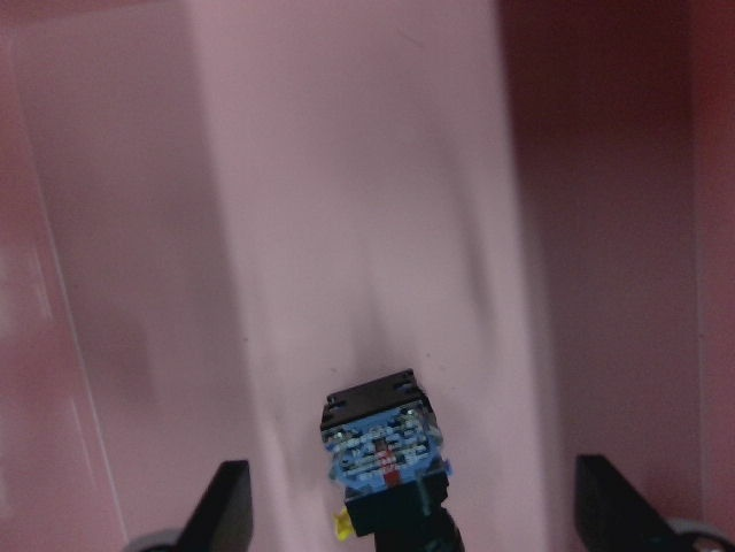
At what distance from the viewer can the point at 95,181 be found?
0.578 feet

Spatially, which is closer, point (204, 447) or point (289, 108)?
point (289, 108)

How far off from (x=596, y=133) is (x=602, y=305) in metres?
0.059

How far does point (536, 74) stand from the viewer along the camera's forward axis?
0.174 meters

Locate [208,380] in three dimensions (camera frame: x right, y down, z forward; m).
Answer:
(-0.057, 0.036, 0.190)

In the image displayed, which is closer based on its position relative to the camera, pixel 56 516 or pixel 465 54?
pixel 465 54

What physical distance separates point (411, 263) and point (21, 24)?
0.145 meters

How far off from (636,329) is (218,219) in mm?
151

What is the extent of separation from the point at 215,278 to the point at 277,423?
5.7cm

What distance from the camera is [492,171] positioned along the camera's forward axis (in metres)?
0.179

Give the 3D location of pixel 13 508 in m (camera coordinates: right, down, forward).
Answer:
(-0.133, 0.086, 0.197)

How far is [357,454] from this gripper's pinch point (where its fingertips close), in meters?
0.016

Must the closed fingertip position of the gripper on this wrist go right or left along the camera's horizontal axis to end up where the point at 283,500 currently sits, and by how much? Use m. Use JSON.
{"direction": "left", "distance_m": 0.044}

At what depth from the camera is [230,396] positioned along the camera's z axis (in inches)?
7.52

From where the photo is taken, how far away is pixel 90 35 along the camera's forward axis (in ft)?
0.551

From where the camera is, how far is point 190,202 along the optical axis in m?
0.179

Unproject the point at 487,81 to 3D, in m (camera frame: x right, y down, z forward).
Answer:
(0.039, -0.064, 0.174)

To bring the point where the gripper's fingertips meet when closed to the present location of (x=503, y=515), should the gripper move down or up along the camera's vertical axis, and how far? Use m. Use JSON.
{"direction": "down", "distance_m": 0.033}

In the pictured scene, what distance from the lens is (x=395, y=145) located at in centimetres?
17.7

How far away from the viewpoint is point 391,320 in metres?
0.188

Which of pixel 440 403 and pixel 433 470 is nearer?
pixel 433 470

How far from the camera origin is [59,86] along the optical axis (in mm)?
170

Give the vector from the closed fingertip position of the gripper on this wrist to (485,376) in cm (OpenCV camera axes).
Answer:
(3.0, -2.2, 3.2)

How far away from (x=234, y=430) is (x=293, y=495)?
33mm

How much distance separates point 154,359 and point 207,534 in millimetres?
91
